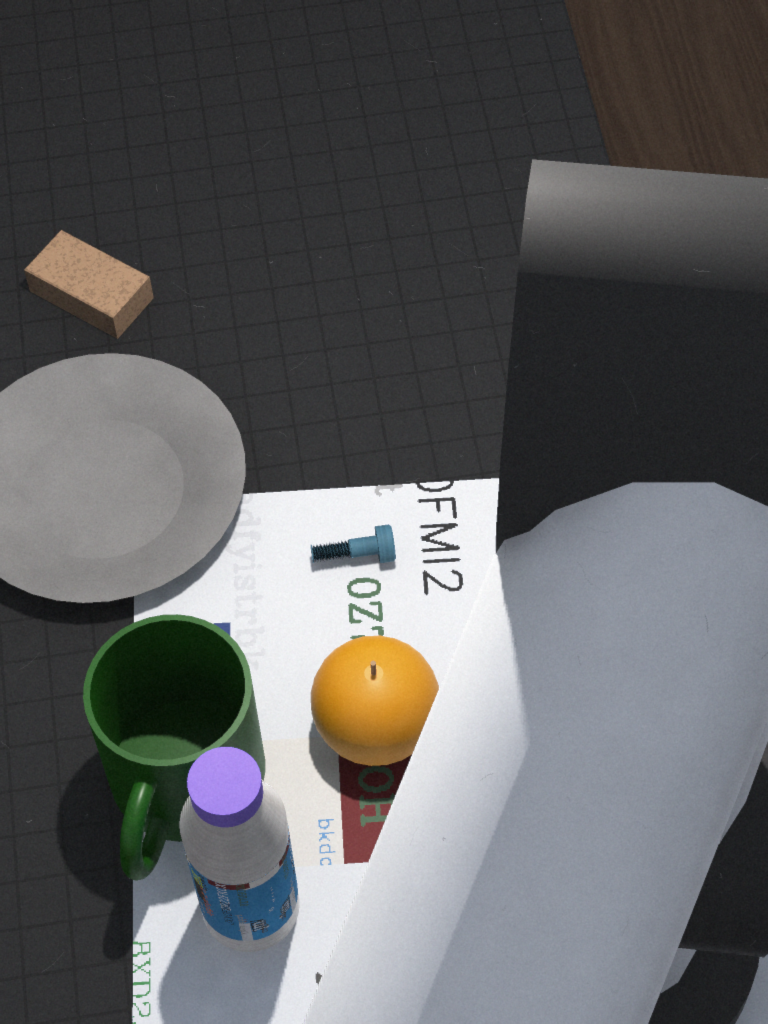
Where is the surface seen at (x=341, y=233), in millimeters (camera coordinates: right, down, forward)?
(-24, -157, 1166)

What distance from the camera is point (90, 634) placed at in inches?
40.80

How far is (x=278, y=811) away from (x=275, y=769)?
126 mm

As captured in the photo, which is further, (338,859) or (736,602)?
(338,859)

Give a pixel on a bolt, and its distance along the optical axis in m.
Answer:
(360,547), 1.043 m

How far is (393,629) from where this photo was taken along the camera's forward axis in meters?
1.034

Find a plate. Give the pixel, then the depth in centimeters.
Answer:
[112, 476], 107.9 centimeters

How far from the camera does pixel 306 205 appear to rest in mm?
1177

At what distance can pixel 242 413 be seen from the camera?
3.621ft

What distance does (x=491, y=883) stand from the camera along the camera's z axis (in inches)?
18.77

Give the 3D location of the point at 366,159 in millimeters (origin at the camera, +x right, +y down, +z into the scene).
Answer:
(-10, -203, 1194)

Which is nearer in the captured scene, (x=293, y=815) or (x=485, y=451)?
(x=293, y=815)

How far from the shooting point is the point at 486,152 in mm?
1195

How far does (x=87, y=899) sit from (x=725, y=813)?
0.522m

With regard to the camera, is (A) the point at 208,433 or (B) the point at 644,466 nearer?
(B) the point at 644,466

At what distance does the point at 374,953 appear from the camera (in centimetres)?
48.6

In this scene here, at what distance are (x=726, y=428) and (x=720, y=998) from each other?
48.2cm

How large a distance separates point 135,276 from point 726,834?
1.690 feet

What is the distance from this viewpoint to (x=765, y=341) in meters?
0.475
